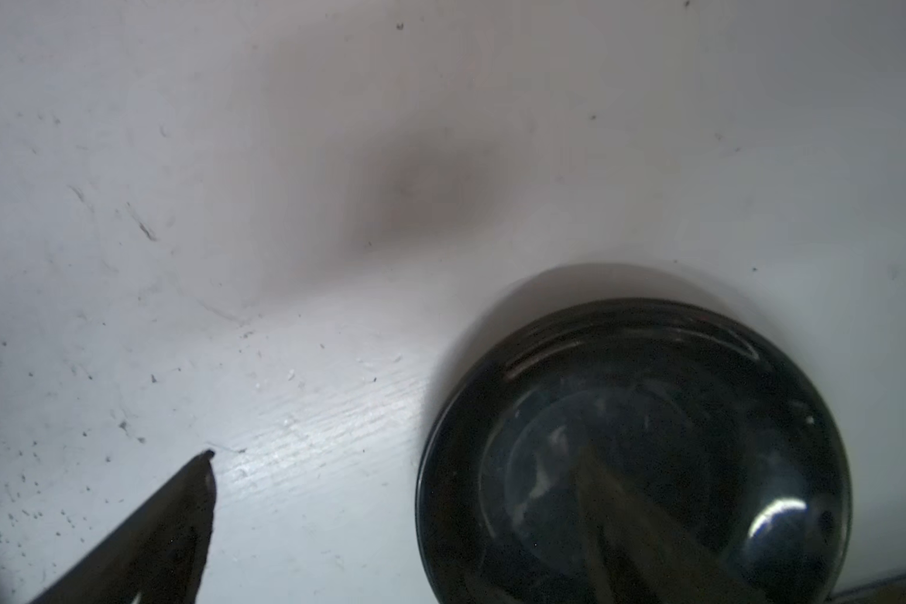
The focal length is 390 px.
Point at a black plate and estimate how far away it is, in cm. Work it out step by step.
Position in the image: (644, 377)
Endpoints: (424, 452), (843, 452)
Span in pixels = 843 - 424 = 419 px
True span ~ 14.3 cm
Distance from the camera = focal length * true span / span in pixels = 390 * 14.3 / 419 = 13.3 cm
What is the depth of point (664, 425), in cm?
15.1
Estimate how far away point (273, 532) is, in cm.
17.1
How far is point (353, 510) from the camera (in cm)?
16.7
